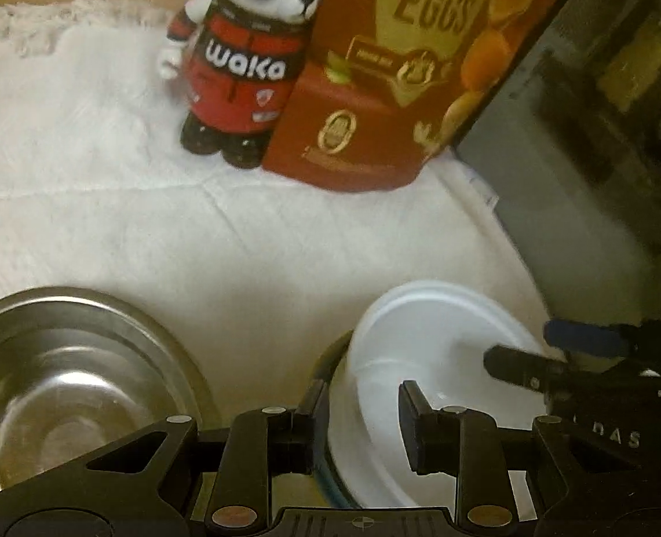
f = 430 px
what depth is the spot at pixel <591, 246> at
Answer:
The spot at pixel <591, 246> sits about 0.369 meters away.
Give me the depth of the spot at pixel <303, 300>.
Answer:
The spot at pixel <303, 300> sits about 0.349 meters away.
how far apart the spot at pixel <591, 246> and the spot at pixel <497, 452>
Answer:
About 0.370 meters apart.
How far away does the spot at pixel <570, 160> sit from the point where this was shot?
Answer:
It's about 0.398 meters away.
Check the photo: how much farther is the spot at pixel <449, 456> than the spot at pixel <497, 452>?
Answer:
By about 0.022 meters.
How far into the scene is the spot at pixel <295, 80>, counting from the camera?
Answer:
Estimated at 0.338 meters.
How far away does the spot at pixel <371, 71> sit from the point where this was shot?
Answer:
It's about 0.319 meters away.
